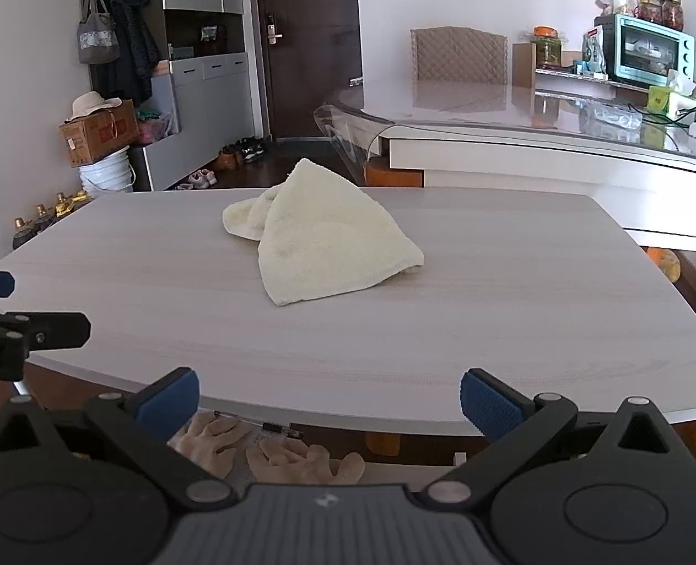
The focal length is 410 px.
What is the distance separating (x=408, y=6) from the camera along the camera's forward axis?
5.186ft

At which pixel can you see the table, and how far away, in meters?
(492, 334), 0.270 meters

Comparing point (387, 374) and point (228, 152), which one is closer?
point (387, 374)

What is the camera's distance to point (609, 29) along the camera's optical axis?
1220 mm

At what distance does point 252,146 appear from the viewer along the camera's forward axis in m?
3.12

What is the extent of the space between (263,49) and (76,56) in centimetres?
180.9

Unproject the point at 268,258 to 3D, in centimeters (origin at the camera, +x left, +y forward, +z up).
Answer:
(7.1, 36.2, 2.1)

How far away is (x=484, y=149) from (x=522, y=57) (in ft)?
4.38

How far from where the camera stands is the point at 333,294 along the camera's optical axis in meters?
0.32

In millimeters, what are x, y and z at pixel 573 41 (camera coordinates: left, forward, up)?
(-1089, 1476, 1135)

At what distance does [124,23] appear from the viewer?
5.906 ft

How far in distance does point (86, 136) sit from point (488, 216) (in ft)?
6.51

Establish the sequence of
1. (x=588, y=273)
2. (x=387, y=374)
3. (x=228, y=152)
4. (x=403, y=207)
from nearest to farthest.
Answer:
(x=387, y=374)
(x=588, y=273)
(x=403, y=207)
(x=228, y=152)

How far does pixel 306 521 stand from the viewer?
51 mm

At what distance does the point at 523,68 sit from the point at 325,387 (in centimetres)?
169.5

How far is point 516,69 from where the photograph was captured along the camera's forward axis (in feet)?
4.92

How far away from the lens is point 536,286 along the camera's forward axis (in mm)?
319

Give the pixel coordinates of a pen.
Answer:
(273,427)

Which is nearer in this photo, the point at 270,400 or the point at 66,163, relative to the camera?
the point at 270,400
